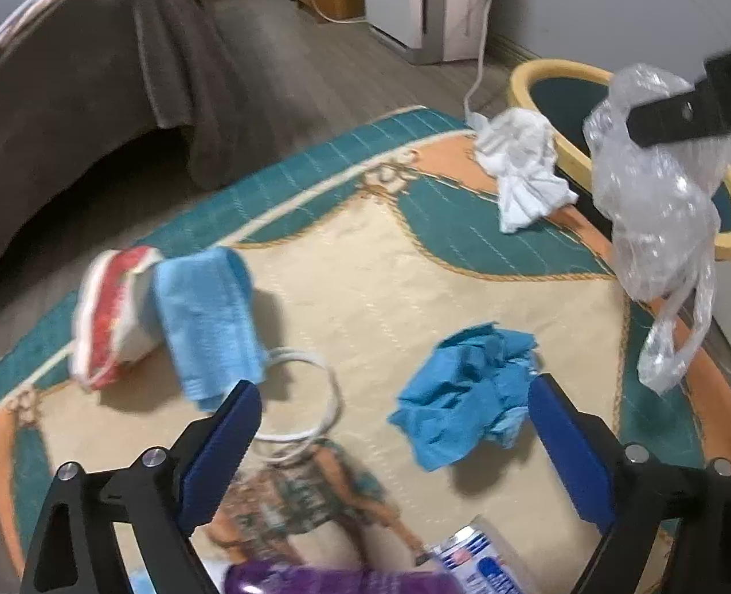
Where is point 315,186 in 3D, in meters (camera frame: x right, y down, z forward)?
(-0.033, -0.071, 0.220)

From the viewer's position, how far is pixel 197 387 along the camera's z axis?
0.159 meters

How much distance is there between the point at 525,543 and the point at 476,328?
103 mm

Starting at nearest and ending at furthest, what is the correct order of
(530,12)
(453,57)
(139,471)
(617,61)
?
1. (139,471)
2. (617,61)
3. (530,12)
4. (453,57)

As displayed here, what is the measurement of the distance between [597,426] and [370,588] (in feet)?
0.328

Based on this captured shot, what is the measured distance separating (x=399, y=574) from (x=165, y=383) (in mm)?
154

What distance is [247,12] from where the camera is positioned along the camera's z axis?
149.1 cm

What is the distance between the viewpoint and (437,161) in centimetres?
22.7

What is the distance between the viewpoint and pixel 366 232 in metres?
0.206

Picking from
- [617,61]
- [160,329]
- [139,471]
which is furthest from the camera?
[617,61]

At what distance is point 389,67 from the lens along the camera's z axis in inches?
32.01

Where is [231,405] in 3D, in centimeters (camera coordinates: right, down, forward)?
(-3.9, 3.1, 9.3)

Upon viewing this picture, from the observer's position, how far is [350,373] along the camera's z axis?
17.0 cm

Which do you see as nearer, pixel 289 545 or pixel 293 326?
pixel 289 545

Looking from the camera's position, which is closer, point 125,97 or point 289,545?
point 289,545

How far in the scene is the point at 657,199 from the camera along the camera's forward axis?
0.305 ft

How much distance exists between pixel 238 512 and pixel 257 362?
7.6 centimetres

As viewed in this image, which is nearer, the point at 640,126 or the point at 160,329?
the point at 640,126

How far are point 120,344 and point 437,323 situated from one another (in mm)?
165

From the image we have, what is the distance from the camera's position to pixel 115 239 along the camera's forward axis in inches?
22.57

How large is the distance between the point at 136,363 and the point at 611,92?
0.945 ft

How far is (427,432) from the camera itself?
0.117 meters

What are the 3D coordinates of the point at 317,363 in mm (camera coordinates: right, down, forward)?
(-24, 33, 174)
